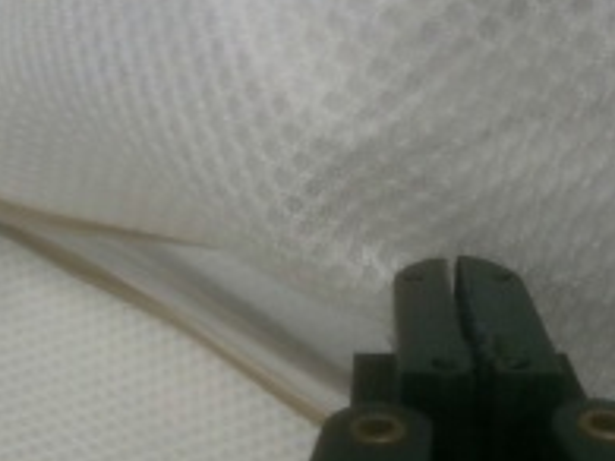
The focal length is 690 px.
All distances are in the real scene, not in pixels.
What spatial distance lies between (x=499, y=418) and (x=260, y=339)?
106 millimetres

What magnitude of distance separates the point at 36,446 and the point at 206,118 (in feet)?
0.329

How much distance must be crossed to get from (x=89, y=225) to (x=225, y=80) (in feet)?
0.205

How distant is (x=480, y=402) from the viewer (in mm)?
75

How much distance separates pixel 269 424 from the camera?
0.167m

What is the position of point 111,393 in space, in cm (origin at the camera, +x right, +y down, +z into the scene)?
(-5.0, 4.2, 18.2)

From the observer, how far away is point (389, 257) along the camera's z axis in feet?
0.436

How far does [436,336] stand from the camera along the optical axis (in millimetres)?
82

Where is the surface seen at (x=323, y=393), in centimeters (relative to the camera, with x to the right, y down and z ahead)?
(0.4, 3.9, 16.4)

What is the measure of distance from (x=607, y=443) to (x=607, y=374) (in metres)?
0.057

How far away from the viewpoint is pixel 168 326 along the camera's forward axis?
181 millimetres

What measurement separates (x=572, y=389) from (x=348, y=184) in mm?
67

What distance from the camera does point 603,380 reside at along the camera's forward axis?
0.115m

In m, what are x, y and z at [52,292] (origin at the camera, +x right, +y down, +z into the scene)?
(-0.069, 0.017, 0.195)

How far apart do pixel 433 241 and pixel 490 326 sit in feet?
0.156

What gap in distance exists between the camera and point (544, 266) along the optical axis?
0.361ft

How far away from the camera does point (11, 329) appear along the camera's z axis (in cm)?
19.7

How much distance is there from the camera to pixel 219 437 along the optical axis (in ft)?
0.557
